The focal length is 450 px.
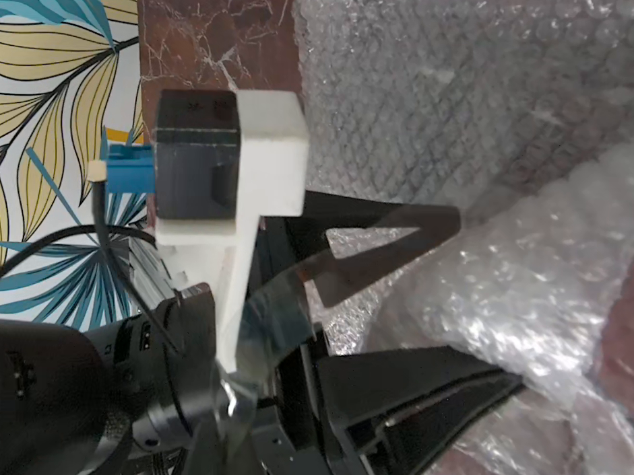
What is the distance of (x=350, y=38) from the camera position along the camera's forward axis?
0.921 ft

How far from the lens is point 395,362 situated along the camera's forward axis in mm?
160

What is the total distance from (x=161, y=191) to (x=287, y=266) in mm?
72

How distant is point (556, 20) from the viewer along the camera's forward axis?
0.203 meters

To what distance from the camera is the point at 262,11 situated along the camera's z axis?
0.334m

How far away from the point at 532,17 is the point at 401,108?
7.6cm

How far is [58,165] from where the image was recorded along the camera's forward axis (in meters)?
0.582

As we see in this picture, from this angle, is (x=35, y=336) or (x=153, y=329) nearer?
(x=35, y=336)

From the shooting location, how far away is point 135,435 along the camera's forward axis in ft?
0.610

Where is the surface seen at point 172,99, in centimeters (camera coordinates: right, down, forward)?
(-4.5, -4.0, 13.1)

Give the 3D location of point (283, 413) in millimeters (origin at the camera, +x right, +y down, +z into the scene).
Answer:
(-13, 54, 160)

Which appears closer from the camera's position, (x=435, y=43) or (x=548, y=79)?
(x=548, y=79)

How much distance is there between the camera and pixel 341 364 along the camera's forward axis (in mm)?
157

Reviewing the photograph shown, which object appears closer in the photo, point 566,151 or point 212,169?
point 212,169

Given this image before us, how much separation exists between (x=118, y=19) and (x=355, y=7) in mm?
431

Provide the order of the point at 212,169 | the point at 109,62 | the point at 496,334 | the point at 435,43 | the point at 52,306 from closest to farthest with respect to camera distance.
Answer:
the point at 212,169
the point at 496,334
the point at 435,43
the point at 109,62
the point at 52,306

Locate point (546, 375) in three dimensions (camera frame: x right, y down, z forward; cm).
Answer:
(5.9, 3.4, 14.3)

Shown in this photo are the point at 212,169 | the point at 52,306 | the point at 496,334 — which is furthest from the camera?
the point at 52,306

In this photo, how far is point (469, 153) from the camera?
0.247m

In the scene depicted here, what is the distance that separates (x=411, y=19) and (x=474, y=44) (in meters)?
0.038

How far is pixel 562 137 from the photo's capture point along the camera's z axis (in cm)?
21.6

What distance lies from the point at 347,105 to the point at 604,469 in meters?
0.211
